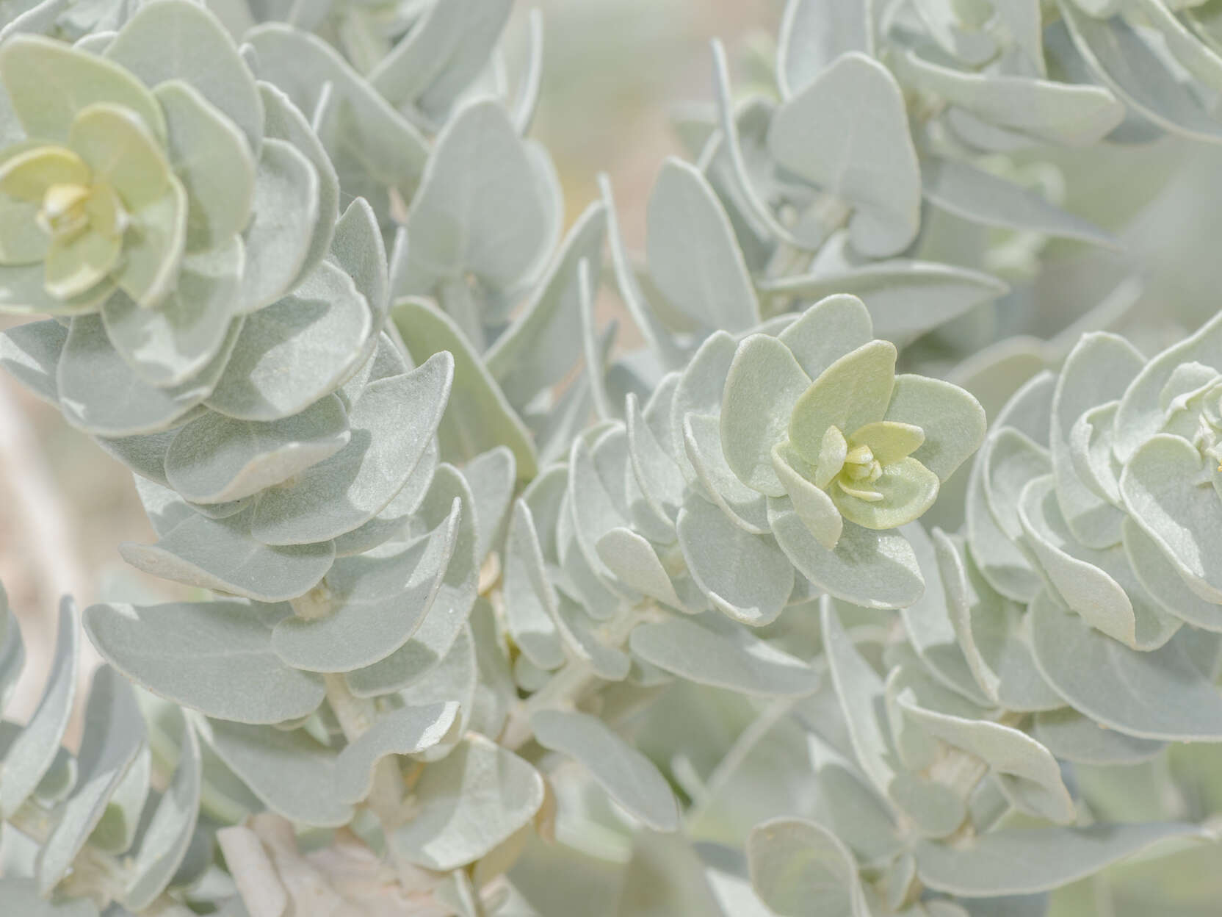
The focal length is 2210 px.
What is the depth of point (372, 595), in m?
0.22
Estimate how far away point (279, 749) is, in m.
0.24
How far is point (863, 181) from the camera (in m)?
0.26
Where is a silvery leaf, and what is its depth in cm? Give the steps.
Pixel: (1035, 857)
Edge pixels: (921, 876), (1201, 830)
Size in pixels = √((1201 − 921)² + (876 − 830)²) = 284 px
Actual size ≈ 3.2 cm
Depth = focal length × actual size / size in pixels = 2210 × 3.2 / 284 = 24.9 cm
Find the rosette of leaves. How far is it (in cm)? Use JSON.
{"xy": [1168, 514], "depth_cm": 22.3}
